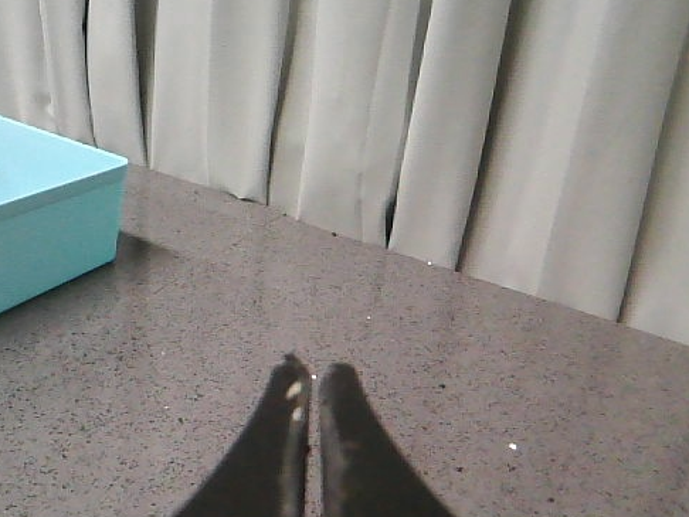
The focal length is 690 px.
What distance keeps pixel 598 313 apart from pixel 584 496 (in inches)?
10.73

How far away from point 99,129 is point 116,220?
317 millimetres

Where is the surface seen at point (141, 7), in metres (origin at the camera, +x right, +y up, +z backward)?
(-0.245, 0.302, -0.817)

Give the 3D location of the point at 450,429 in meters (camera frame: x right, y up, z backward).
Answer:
(0.077, -0.126, -0.522)

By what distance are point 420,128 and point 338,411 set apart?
2.068 feet

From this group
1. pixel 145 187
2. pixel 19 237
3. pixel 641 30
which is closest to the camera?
pixel 19 237

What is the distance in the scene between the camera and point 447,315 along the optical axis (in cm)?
67.4

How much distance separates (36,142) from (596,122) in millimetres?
532

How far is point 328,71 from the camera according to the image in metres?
0.716

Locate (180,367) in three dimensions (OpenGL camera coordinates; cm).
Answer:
(-12.7, -8.5, -53.9)

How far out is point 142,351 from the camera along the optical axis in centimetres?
55.0

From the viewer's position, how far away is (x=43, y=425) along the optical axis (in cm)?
46.2

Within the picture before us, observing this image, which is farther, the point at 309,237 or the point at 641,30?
the point at 309,237

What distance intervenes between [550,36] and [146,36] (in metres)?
0.475

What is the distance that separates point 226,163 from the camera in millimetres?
845

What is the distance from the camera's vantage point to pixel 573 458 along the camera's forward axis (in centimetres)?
51.6

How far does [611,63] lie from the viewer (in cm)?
61.3

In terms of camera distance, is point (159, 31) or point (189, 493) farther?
point (159, 31)

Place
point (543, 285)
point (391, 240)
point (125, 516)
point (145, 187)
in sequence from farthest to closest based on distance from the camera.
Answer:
point (145, 187) > point (391, 240) > point (543, 285) > point (125, 516)

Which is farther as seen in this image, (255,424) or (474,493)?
(474,493)

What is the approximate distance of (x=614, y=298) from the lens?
70.7cm

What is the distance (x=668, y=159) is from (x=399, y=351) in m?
0.305

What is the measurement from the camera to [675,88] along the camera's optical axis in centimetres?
62.4
